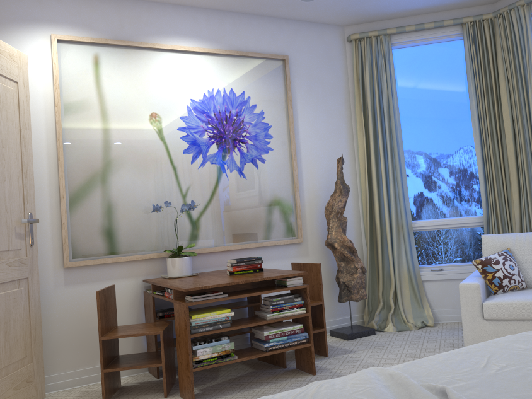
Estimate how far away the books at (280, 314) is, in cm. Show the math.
Edge pixels: (256, 315), (306, 312)
Actual size ~ 29.4 cm
Size in the image = sqrt((306 - 256)**2 + (315 - 312)**2) = 50 px
Focal length ~ 560 px
Distance from the camera = focal length * actual size / size in the image = 560 * 29.4 / 50 = 329.3 cm
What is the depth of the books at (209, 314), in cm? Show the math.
Edge pixels: (189, 315), (230, 309)
Actual size ~ 22.7 cm
Size in the image = sqrt((230 - 189)**2 + (315 - 309)**2) = 41 px
Distance from the camera = focal length * actual size / size in the image = 560 * 22.7 / 41 = 310.0 cm
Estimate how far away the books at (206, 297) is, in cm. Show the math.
Edge pixels: (185, 299), (228, 295)
Actual size ~ 23.7 cm
Size in the image = sqrt((228 - 185)**2 + (299 - 295)**2) = 43 px
Distance from the camera = focal length * actual size / size in the image = 560 * 23.7 / 43 = 308.7 cm
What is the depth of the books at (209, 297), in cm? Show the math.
Edge pixels: (185, 299), (228, 296)
Actual size ~ 23.6 cm
Size in the image = sqrt((228 - 185)**2 + (299 - 296)**2) = 43 px
Distance from the camera = focal length * actual size / size in the image = 560 * 23.6 / 43 = 307.3 cm
